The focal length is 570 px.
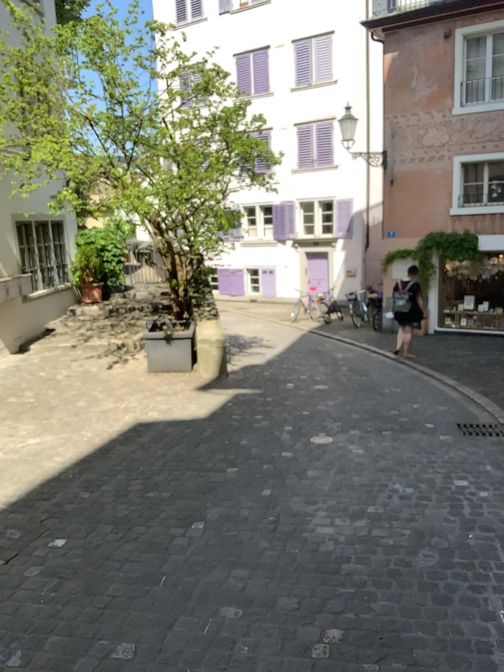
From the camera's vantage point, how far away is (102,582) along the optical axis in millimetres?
2734

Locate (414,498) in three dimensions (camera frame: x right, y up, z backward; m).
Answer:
(1.01, -1.03, -3.55)

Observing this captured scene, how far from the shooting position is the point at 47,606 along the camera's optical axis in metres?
2.56

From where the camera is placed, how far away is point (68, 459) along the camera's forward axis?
4574mm

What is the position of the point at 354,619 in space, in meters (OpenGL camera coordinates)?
(0.42, -1.19, -2.35)

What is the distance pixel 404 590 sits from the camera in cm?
255

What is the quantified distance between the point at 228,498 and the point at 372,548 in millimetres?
1066

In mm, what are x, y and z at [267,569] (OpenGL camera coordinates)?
(72, -1159, -2787)

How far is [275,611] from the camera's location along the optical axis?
2439 mm

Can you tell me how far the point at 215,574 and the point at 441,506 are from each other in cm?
148

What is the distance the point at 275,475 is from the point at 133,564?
55.4 inches

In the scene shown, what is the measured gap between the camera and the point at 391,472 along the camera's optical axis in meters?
4.02

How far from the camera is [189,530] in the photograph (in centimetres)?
324

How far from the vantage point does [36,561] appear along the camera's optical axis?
2971 mm

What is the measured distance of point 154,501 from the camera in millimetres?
3670
